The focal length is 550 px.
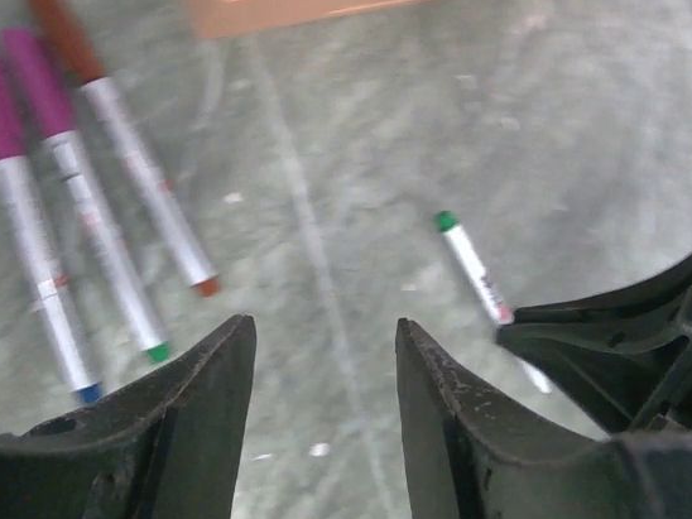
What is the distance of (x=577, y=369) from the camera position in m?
0.265

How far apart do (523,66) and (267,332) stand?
0.237 m

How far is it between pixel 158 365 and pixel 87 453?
19.0cm

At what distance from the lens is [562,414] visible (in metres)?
0.360

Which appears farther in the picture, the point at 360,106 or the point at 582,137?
the point at 582,137

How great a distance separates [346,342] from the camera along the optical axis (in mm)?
282

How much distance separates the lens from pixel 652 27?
16.57 inches

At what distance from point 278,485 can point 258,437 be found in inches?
1.05

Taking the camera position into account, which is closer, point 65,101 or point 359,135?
point 65,101

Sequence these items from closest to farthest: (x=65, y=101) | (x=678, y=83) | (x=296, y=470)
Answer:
(x=65, y=101)
(x=296, y=470)
(x=678, y=83)

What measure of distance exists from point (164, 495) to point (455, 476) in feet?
0.131

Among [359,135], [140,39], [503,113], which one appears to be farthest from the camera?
[503,113]

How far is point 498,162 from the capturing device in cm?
33.7

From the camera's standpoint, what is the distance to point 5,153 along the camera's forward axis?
204 millimetres

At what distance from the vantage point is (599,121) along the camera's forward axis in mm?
386

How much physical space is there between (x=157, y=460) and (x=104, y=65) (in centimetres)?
20.6

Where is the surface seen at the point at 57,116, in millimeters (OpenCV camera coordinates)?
(-112, -56, 212)

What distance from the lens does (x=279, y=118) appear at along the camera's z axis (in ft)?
0.877

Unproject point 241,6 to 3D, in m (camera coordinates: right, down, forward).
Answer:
(-0.043, -0.103, 0.223)

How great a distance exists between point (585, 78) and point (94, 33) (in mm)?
315

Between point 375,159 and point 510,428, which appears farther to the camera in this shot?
point 375,159

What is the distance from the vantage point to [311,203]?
0.274m

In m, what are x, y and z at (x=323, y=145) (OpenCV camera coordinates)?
(-0.011, -0.058, 0.279)
